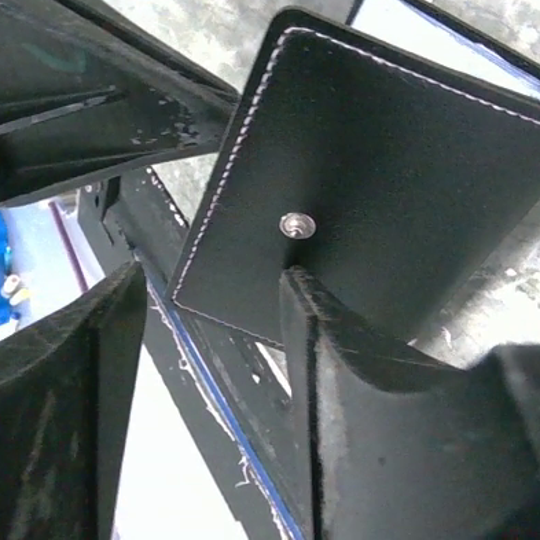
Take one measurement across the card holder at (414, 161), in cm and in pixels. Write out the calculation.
Physical span: about 7.2 cm
Edge pixels: (228, 129), (500, 240)
Span in pixels = sqrt((500 - 228)^2 + (240 - 129)^2) = 294 px
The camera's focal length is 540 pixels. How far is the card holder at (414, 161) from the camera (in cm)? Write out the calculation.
Depth = focal length * physical span / span in pixels = 540 * 7.2 / 294 = 13.2 cm
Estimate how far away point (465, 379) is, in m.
0.03
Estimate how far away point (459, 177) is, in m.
0.12
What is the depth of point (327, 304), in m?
0.11
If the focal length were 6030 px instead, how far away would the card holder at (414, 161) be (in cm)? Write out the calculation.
Depth = focal length * physical span / span in pixels = 6030 * 7.2 / 294 = 147.7 cm
